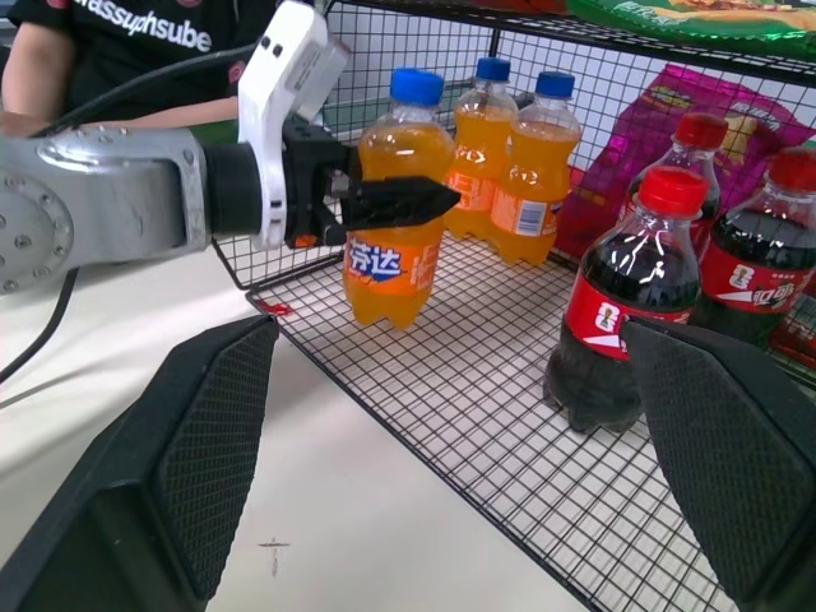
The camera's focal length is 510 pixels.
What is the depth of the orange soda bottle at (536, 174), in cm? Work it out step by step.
Actual size ~ 15.8 cm
Opposite edges: (515, 261), (561, 73)
Size in the image = sqrt((561 - 515)**2 + (261 - 73)**2) = 194 px
Distance = focal length * actual size / size in the image = 510 * 15.8 / 194 = 41.5 cm
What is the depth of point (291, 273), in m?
0.422
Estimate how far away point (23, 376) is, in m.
0.308
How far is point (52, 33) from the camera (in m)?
0.791
